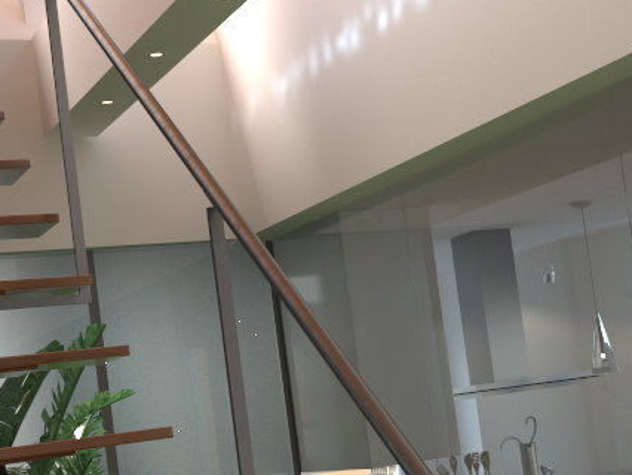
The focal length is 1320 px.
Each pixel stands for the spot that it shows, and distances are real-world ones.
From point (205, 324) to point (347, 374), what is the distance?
3765 mm

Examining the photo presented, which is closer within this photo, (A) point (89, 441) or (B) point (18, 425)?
(A) point (89, 441)

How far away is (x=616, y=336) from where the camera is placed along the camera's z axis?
11.4 feet

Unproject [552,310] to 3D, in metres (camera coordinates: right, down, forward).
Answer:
(0.68, 0.21, 3.75)

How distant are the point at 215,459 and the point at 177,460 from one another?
16 centimetres

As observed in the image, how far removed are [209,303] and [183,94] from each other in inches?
33.8

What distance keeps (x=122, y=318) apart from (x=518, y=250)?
1.97 meters

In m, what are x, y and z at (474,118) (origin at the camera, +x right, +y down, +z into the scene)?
(0.46, -0.35, 3.81)

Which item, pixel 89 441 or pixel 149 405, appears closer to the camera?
pixel 89 441

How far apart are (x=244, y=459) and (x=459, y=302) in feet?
7.38

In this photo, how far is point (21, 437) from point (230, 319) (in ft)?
10.4

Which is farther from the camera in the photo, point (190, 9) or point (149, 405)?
point (149, 405)

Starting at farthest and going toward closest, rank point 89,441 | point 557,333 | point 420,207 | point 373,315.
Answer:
1. point 373,315
2. point 420,207
3. point 557,333
4. point 89,441

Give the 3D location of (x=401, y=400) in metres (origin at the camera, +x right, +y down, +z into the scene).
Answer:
(0.30, 0.57, 4.61)

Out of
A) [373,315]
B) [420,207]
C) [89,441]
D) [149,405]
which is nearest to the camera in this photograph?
[89,441]

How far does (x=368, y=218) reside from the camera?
15.6 feet

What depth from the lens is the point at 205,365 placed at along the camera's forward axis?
212 inches

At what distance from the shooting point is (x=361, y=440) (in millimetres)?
4915

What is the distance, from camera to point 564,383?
3716 millimetres

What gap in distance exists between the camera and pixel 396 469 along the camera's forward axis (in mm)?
4672

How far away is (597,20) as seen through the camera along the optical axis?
3.27 metres

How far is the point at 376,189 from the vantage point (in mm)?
4644

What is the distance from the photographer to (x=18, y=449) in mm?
2214
